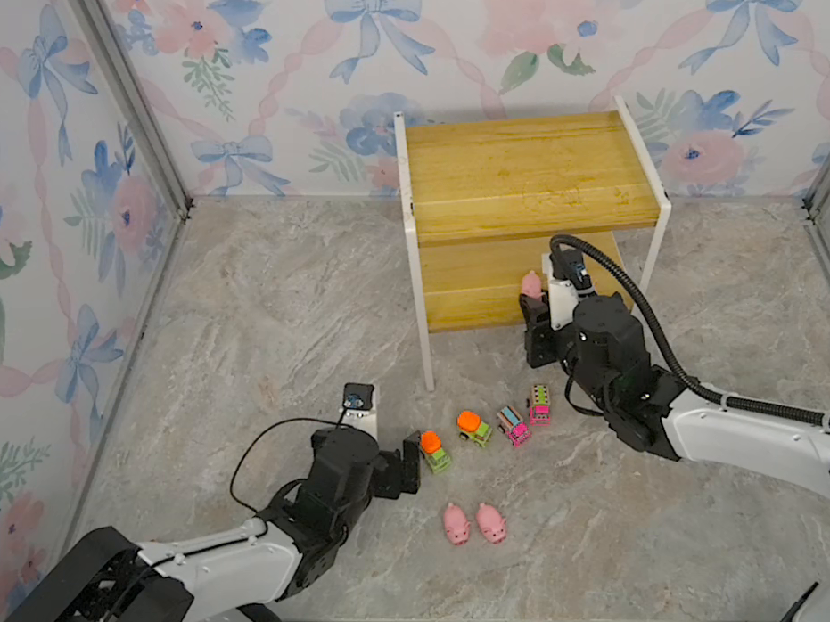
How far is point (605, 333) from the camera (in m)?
0.663
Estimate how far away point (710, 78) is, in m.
1.058
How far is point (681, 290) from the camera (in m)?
1.108
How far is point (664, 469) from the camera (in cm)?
91.2
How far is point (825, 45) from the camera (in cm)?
101.9
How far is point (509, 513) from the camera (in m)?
0.873
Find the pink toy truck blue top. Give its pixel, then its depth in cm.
(511, 422), 92.2 cm
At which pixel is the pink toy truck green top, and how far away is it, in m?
(540, 414), 0.938 m
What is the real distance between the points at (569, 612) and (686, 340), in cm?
44.3
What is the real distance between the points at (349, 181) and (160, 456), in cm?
55.9
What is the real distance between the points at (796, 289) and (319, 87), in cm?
85.2
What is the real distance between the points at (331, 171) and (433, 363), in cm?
42.6
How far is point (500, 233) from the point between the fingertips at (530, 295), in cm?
16.9
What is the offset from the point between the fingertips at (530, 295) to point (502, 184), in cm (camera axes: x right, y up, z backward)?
-4.4, 13.4, 9.9
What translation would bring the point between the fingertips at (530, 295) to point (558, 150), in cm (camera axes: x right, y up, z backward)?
2.8, 18.2, 6.0
